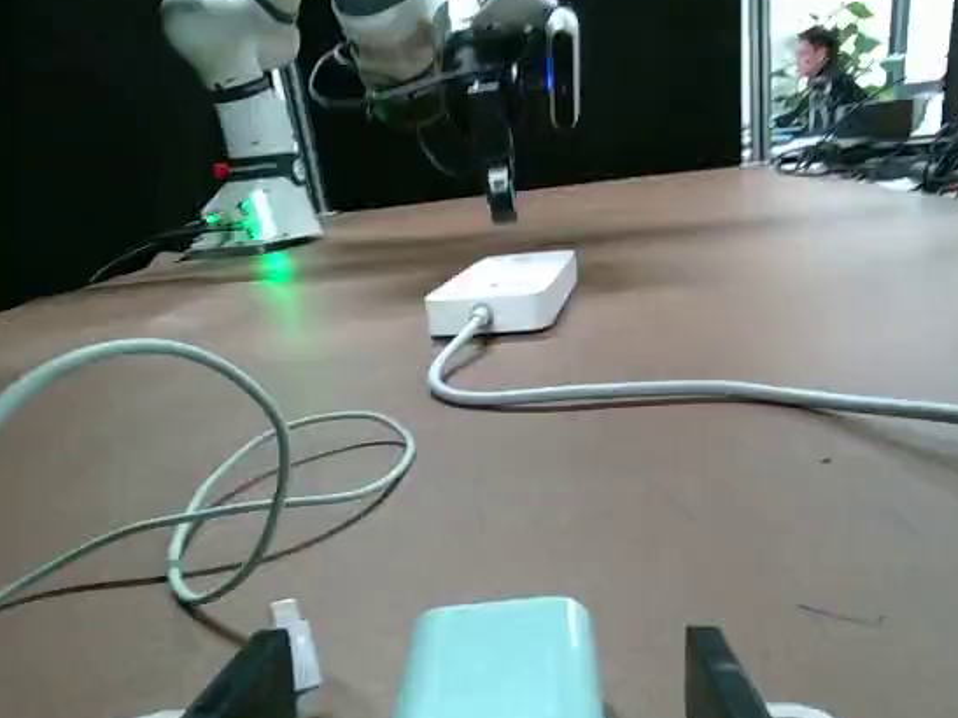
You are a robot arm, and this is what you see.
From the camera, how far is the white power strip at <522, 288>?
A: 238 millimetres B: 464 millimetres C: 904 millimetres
B: 464 millimetres

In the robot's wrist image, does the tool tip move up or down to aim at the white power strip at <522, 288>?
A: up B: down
A: up

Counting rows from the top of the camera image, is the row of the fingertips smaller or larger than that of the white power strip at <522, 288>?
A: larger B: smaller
A: larger

